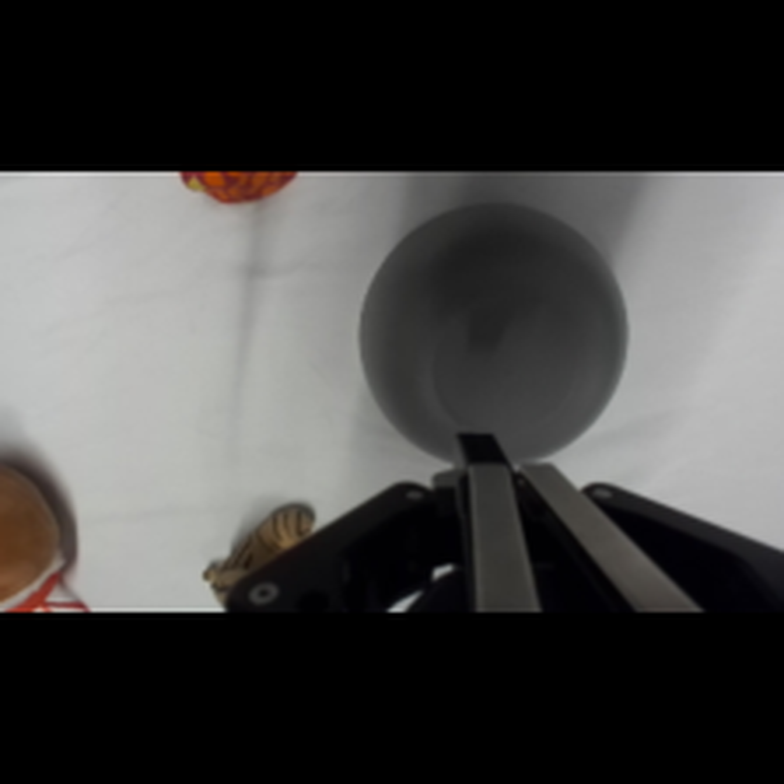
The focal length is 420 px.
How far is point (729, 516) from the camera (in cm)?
33.1
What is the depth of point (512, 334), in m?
0.23
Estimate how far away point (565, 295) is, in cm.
22.0
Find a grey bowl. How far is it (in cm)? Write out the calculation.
Pixel: (502, 320)
Edges: (362, 332), (624, 332)
Size in the image = 624 − 362 = 262 px
Actual size ≈ 15.0 cm
Distance from the camera = focal length × actual size ÷ size in the image = 420 × 15.0 ÷ 262 = 24.0 cm
